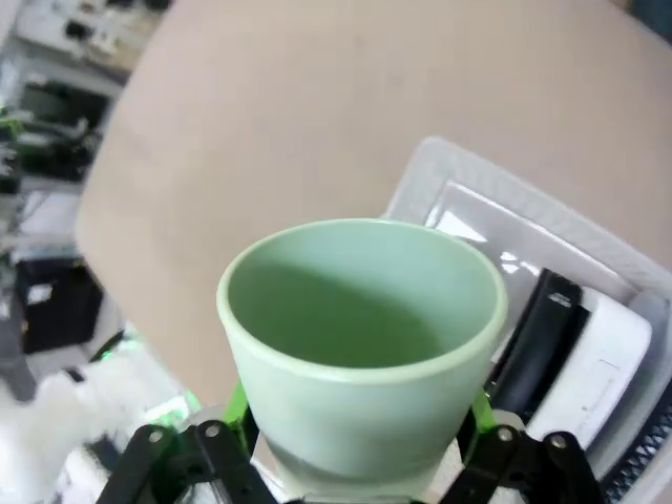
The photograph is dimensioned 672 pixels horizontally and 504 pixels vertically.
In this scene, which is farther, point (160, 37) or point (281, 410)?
point (160, 37)

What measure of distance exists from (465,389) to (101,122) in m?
2.25

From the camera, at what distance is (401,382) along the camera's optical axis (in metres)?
0.07

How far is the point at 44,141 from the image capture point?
1.47 metres

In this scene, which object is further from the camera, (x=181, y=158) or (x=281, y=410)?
(x=181, y=158)

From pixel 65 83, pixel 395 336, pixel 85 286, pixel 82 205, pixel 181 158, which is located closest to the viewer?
pixel 395 336

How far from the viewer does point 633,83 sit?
0.22 meters

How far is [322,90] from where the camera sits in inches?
13.28

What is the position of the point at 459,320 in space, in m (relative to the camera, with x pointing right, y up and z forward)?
(0.040, -0.019, 0.119)

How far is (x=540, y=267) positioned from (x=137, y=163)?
483mm

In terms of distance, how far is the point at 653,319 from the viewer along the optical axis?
186mm

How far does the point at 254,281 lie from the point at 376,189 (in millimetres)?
223

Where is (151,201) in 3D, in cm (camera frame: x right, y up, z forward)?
(-23.4, 7.7, 43.5)

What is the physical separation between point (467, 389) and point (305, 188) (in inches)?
11.42

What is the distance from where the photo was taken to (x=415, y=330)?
14.0 centimetres

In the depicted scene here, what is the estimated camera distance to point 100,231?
19.16 inches

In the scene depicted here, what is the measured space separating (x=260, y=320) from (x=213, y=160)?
0.32 meters

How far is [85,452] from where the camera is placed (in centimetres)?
68.5

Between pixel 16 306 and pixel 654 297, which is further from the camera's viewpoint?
pixel 16 306

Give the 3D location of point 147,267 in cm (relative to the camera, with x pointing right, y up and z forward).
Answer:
(-24.1, -0.6, 44.2)

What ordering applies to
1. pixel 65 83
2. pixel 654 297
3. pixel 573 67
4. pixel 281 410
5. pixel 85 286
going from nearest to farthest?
pixel 281 410 → pixel 654 297 → pixel 573 67 → pixel 65 83 → pixel 85 286

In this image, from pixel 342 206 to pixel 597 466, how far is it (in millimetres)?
288

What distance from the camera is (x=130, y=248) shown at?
456mm
